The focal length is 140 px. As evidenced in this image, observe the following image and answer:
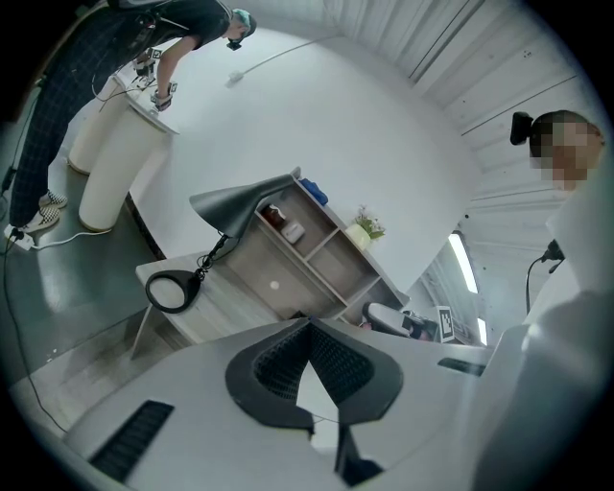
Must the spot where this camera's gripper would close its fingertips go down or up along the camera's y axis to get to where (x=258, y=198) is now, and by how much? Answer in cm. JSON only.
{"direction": "up", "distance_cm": 17.5}

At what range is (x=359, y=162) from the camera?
74.6 centimetres

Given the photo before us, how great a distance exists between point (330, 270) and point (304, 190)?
1.430ft

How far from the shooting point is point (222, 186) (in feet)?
2.424

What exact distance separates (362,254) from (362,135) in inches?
28.97

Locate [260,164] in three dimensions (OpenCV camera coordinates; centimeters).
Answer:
(-26.1, -46.9, 73.7)

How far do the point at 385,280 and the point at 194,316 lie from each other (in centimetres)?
78.9

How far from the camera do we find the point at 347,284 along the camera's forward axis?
0.780 metres

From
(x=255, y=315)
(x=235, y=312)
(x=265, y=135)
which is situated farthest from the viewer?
(x=265, y=135)

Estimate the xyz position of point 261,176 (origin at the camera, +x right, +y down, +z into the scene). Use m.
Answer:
(-0.251, -0.391, 0.743)

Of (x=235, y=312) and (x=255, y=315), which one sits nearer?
(x=235, y=312)

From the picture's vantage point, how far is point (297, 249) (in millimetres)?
753

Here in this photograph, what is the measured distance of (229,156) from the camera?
0.727 m

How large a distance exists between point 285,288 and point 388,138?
1.131 metres

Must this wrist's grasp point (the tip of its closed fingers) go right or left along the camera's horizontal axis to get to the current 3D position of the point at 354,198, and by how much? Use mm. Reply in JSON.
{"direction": "right", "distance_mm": 259}

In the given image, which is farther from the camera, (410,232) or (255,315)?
(410,232)

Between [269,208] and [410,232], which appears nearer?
[269,208]

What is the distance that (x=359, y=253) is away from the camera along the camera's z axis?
67.5cm

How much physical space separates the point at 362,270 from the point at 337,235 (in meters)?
0.247

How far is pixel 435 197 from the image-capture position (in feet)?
2.542

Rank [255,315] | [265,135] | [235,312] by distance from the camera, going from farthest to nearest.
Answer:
[265,135] > [255,315] > [235,312]

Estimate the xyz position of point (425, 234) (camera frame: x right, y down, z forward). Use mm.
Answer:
(779, -82, 792)

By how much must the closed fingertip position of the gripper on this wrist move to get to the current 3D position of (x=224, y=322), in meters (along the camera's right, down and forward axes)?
(-0.296, 0.212, 0.324)

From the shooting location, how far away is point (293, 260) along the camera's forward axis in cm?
74.2

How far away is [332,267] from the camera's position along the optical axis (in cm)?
77.1

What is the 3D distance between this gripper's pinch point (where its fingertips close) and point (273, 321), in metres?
0.681

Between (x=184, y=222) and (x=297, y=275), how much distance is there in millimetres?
777
